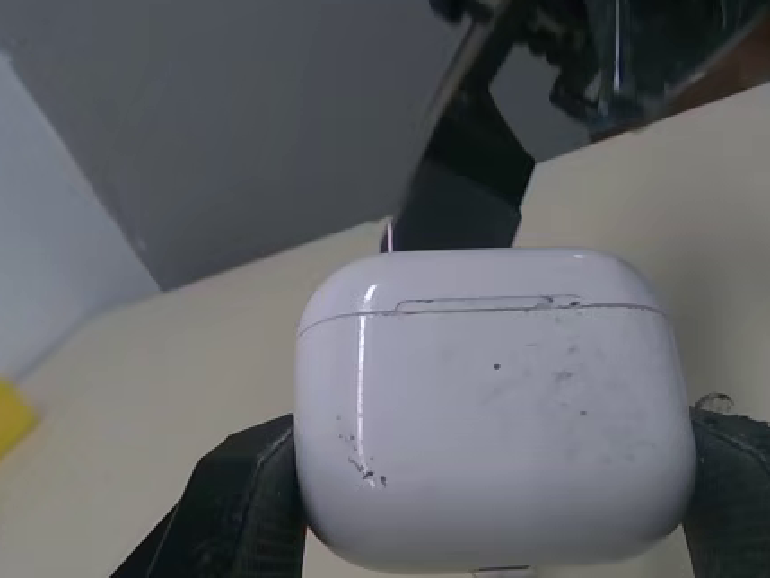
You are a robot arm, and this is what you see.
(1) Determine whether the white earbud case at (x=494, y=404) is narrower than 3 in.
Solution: Yes
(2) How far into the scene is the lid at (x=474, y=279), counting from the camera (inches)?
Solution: 3.7 in
